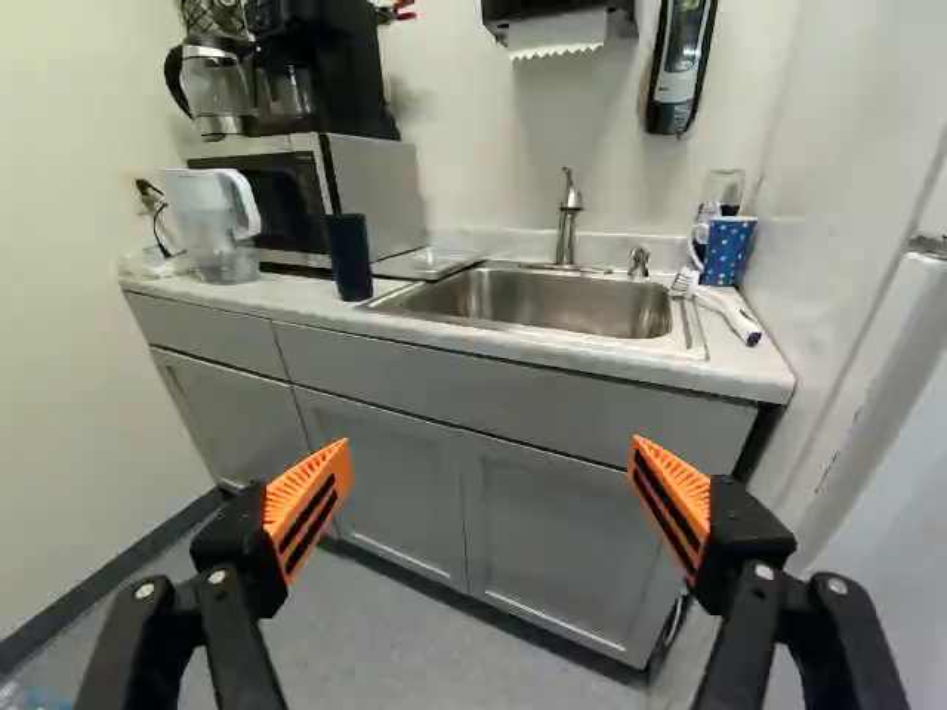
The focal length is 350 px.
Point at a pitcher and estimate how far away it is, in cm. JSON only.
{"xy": [210, 222], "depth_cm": 78.4}
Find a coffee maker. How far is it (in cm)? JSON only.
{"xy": [318, 67], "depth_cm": 79.3}
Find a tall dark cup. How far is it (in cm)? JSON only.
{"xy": [349, 256], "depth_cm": 71.4}
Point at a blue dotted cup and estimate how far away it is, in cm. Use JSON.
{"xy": [725, 250], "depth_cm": 74.4}
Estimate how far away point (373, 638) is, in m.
0.845
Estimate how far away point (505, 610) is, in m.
0.866
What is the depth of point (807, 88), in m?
0.569
